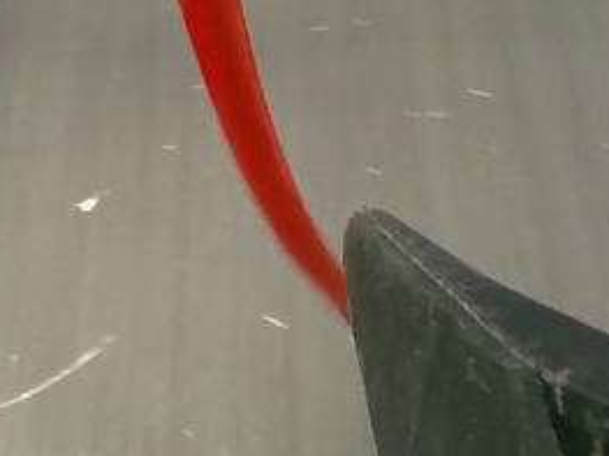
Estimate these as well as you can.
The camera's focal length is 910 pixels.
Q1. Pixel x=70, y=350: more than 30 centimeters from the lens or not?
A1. yep

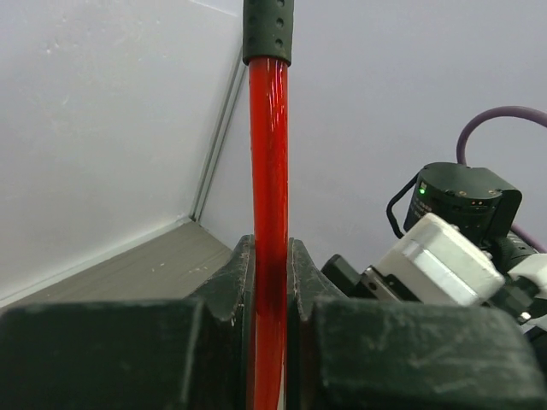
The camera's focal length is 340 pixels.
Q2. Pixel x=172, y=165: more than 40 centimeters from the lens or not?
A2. yep

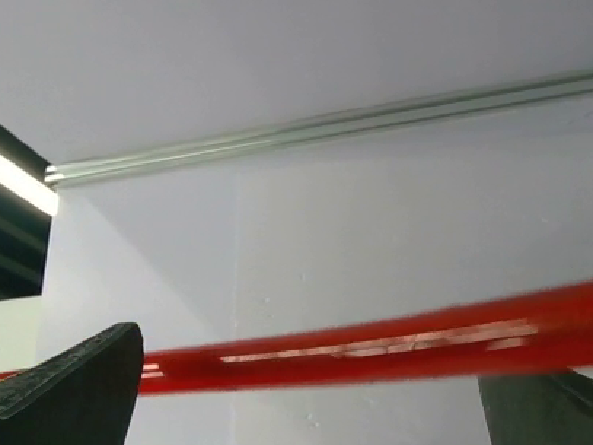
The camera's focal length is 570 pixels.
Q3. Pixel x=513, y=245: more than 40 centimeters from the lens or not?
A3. yep

